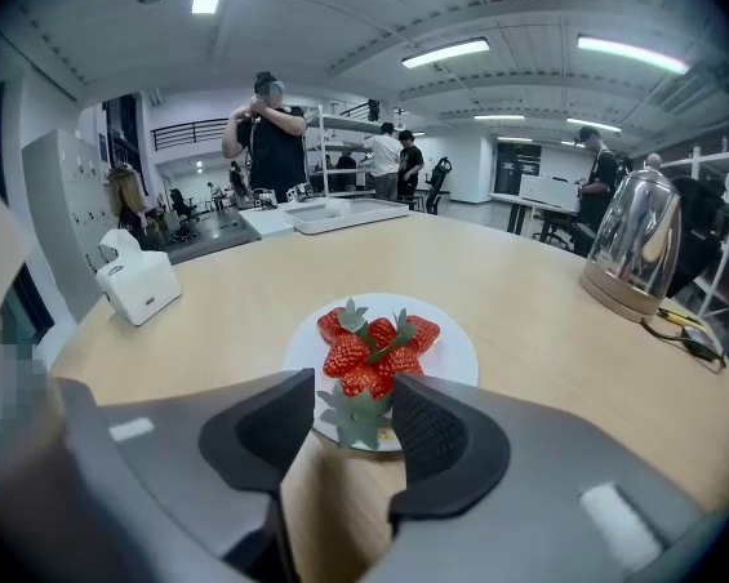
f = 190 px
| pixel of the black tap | not in the image |
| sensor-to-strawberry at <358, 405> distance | 115 mm |
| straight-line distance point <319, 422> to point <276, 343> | 95 mm |
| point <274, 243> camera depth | 433 mm |
